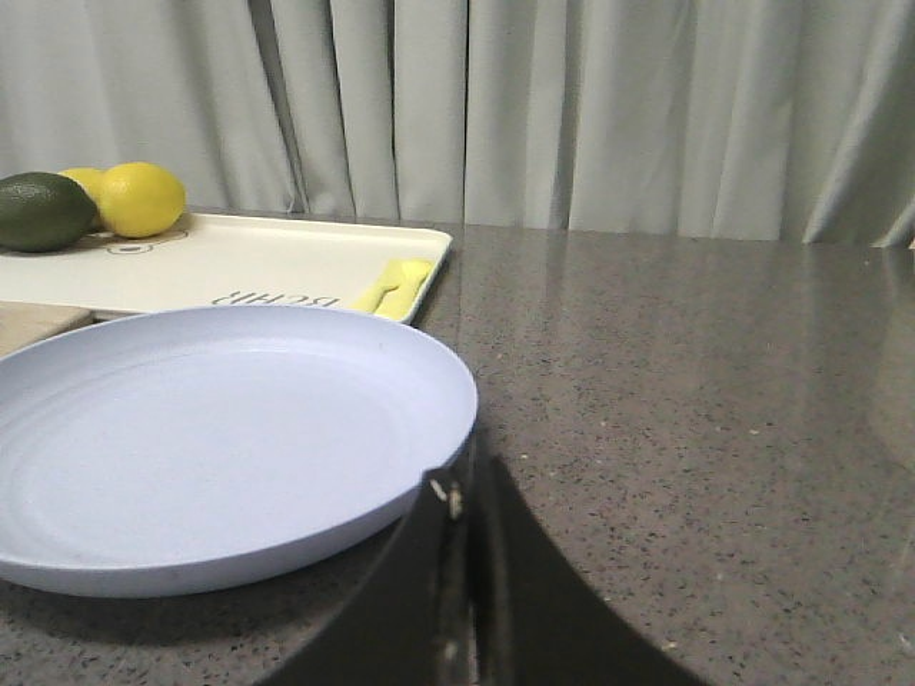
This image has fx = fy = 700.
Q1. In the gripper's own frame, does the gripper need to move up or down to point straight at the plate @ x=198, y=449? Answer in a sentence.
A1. Go down.

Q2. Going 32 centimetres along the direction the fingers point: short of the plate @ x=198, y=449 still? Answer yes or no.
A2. No.

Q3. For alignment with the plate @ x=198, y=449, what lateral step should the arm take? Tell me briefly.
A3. Just about 12.0 centimetres left.

